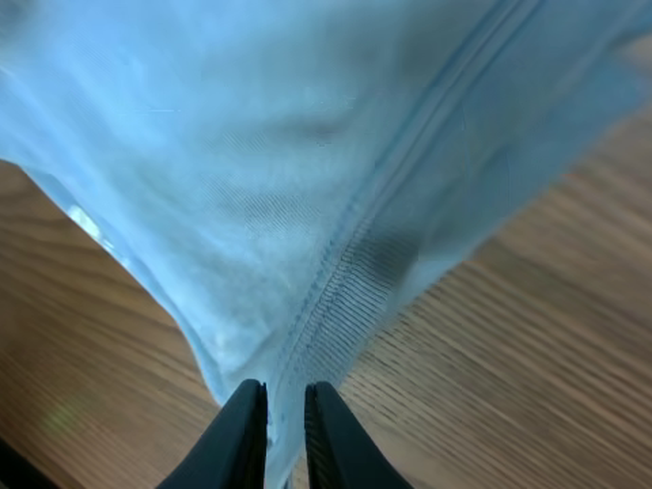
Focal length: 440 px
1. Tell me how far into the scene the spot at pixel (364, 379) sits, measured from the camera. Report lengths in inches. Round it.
7 in.
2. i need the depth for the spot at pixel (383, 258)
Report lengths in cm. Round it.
16 cm.
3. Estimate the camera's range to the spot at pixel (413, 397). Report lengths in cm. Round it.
18 cm.
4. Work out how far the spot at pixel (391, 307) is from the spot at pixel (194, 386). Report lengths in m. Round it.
0.11 m.
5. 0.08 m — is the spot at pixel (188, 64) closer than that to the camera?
Nope.
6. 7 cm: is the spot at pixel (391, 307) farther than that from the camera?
Yep.
